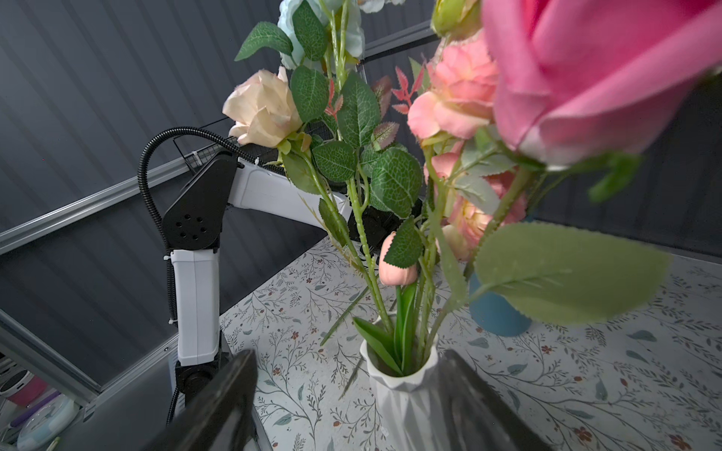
**Farther from the gripper's fingertips: the stem located at (500, 213) or the white vase located at (407, 397)?**
the white vase

**With respect to the image's vertical axis, is the pink tulip bud located at (395, 276) displaced down or up from the white vase located at (407, 397)?**
up

**Is the pink tulip bud located at (395, 276) to be moved right or left in the image to line up with the gripper, which stays still?**
left

**The pink tulip bud located at (395, 276) is where the stem located at (500, 213) needs to go. Does it have to move closer to the camera or farther from the camera?**
farther

